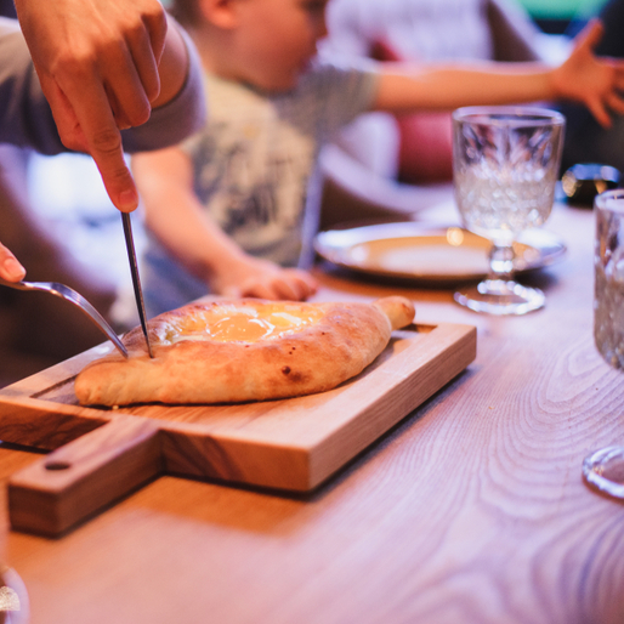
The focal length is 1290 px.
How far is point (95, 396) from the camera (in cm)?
81.7
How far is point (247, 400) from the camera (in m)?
0.820
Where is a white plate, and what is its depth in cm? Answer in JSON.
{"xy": [429, 253], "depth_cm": 127.5}
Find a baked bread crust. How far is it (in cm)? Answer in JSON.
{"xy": [244, 358], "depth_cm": 82.6}
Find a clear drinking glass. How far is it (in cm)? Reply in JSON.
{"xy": [505, 193], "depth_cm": 110.3}
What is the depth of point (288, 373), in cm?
81.8
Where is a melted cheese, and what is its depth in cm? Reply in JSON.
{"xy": [242, 323], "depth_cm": 92.3}
